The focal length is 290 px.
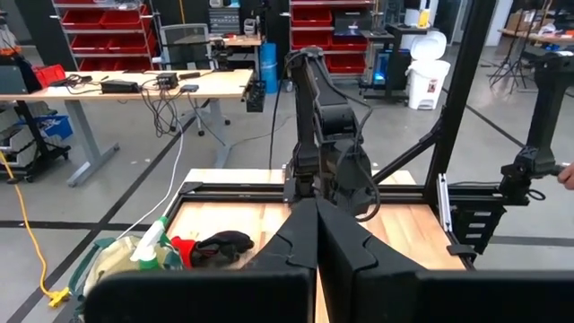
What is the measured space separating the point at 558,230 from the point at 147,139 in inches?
145.99

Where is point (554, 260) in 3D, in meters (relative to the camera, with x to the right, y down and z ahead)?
(1.617, 0.587, 1.752)

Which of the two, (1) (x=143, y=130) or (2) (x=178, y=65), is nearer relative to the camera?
(2) (x=178, y=65)

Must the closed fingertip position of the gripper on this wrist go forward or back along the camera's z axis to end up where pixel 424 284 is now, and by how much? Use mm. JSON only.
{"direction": "back", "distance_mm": 75}

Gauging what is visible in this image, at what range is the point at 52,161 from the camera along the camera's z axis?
2.766m

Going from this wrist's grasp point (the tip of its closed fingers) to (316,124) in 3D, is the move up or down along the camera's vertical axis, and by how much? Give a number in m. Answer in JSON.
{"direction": "up", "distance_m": 0.095}

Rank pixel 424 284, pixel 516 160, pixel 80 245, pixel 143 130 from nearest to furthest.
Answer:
pixel 424 284 < pixel 516 160 < pixel 80 245 < pixel 143 130

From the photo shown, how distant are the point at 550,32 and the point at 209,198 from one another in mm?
5912

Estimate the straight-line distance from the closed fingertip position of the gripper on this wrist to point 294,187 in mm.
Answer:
781

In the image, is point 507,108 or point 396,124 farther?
point 507,108

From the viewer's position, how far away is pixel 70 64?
4.665 meters

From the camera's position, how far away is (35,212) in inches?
85.12

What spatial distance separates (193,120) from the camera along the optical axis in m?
3.533

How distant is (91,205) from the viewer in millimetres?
2243

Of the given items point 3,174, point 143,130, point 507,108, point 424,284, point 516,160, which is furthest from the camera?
point 507,108

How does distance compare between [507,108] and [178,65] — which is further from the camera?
[507,108]

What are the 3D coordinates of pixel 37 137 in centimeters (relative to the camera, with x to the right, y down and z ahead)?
(-222.6, -23.4, 253.5)

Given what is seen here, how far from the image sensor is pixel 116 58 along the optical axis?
456.5 cm

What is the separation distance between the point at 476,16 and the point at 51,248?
244.8 centimetres

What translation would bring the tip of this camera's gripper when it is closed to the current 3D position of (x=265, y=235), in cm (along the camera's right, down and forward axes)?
(-7.3, 16.4, 63.9)

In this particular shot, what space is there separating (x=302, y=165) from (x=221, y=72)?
2.069 m

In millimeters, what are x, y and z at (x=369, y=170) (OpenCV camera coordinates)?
(134, 10, 489)

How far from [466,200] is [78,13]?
18.328 feet

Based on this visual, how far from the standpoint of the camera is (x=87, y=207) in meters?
2.210

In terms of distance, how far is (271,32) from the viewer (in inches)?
176.42

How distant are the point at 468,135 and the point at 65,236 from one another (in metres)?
3.863

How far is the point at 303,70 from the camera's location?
665 mm
